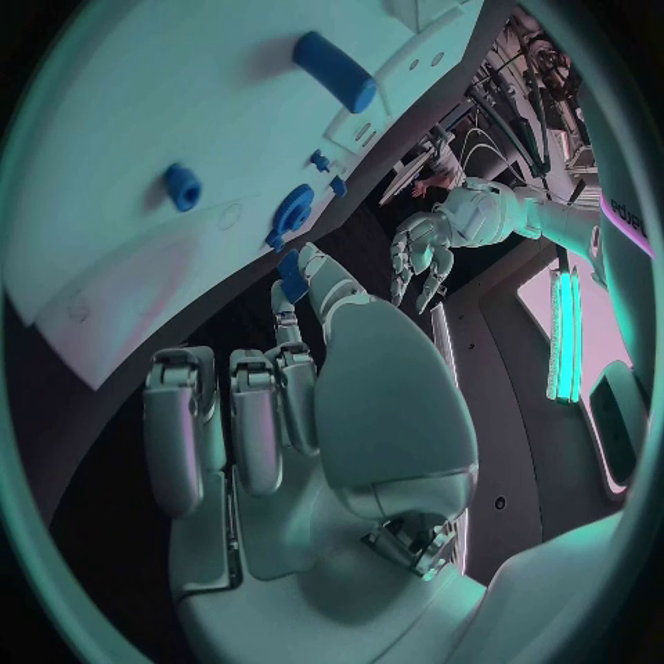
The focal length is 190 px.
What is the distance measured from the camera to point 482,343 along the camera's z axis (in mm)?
1578

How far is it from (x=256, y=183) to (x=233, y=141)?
51 millimetres

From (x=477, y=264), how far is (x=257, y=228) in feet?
10.01

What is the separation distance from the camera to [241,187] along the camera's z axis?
4.55 inches

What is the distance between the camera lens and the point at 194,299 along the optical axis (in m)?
0.17

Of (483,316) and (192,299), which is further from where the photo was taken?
(483,316)

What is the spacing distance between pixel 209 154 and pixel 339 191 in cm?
23.1

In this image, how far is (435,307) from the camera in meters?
2.66

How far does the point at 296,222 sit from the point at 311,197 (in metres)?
0.03

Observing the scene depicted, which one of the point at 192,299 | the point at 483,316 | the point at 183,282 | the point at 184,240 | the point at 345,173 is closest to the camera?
the point at 184,240

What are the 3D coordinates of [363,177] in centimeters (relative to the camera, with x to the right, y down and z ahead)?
(8.8, -29.6, 38.5)

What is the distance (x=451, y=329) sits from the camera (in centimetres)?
209.8

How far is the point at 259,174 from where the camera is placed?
121 millimetres

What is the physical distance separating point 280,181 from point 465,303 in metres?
2.77

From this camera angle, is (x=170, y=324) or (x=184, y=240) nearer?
(x=184, y=240)

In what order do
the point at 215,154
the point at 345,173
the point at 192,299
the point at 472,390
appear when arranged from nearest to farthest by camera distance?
the point at 215,154 < the point at 192,299 < the point at 345,173 < the point at 472,390

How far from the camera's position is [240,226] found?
0.16 metres

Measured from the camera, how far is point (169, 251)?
0.10m

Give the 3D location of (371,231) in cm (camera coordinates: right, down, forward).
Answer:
(51.0, -91.4, 197.3)

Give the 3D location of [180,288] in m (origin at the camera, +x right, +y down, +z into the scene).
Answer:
(-0.131, -0.031, 0.136)

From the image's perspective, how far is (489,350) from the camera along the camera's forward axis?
1.46 metres

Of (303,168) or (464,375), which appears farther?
(464,375)

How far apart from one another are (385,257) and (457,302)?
1302mm
